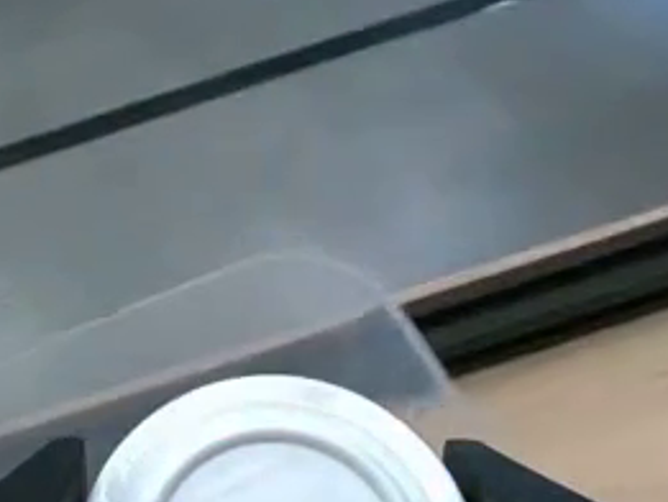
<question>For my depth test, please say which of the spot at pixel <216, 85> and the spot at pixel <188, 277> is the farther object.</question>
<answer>the spot at pixel <216, 85></answer>
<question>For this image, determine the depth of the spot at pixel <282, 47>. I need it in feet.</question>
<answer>6.1 ft</answer>
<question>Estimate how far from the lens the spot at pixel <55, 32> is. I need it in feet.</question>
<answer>6.3 ft</answer>
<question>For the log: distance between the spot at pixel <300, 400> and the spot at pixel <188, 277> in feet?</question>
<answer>4.4 ft</answer>
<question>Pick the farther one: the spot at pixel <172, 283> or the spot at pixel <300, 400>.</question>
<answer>the spot at pixel <172, 283></answer>
